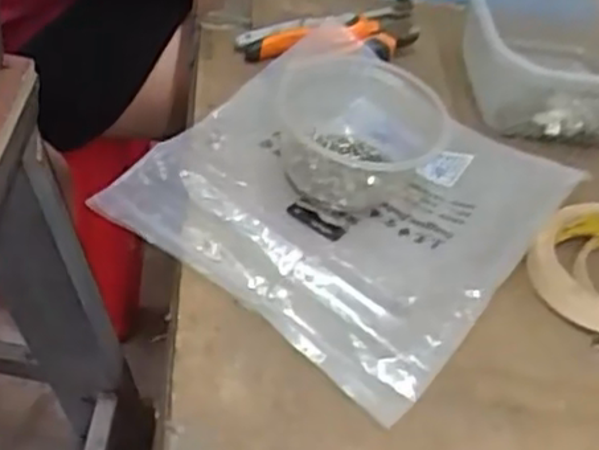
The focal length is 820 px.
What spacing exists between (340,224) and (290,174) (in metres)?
0.048

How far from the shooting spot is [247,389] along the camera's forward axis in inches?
17.89

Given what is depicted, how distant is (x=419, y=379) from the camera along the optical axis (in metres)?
0.483

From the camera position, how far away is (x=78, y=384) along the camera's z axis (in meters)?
1.027

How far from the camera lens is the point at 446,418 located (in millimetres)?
471

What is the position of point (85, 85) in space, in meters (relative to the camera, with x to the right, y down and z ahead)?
(-0.232, -0.151, 0.866)

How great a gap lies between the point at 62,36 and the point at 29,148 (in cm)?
15.5

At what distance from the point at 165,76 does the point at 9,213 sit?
0.736 feet

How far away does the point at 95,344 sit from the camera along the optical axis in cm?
94.9

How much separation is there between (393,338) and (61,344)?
0.581 metres

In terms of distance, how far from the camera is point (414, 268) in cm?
54.5

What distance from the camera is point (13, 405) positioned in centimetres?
115.1

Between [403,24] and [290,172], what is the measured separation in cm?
22.4

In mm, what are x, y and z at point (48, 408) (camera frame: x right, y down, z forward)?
(-390, 285, 1212)

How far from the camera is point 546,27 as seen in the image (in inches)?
30.03

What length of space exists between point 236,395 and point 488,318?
0.553 ft

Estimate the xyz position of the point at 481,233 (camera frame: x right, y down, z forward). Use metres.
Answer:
(0.116, 0.007, 0.563)

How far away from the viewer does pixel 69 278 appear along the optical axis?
0.856 metres
